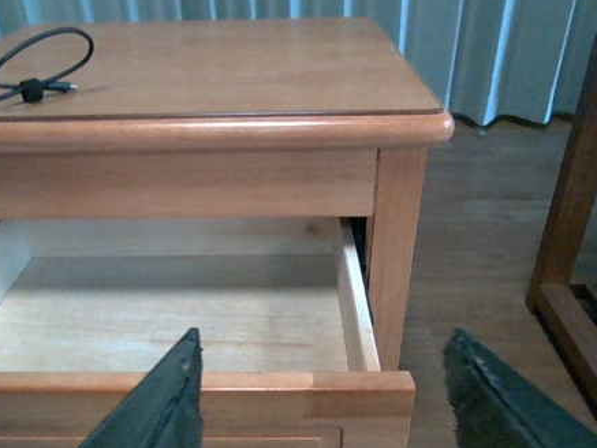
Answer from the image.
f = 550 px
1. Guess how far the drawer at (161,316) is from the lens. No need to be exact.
50 cm
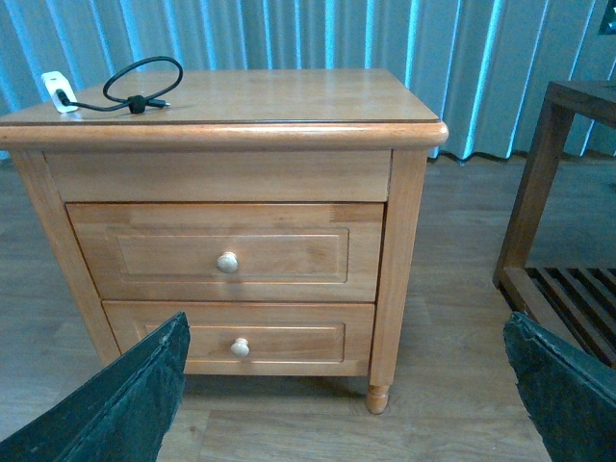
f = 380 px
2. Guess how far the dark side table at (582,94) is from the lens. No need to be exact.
62 cm
